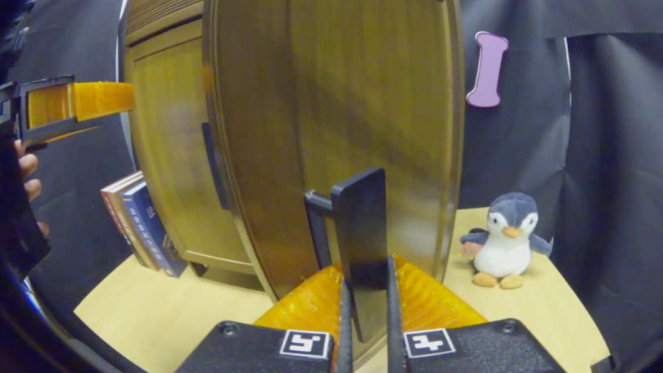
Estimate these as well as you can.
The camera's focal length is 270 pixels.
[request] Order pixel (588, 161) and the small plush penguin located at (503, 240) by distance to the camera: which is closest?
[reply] The small plush penguin located at (503, 240), by the look of it.
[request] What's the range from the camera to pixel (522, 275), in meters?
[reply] It's about 0.475 m away.
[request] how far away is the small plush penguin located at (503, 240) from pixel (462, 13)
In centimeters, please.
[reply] That's roughly 91.0 cm.
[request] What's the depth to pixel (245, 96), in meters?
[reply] About 0.111 m from the camera.
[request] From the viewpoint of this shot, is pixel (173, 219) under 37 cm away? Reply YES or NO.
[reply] NO
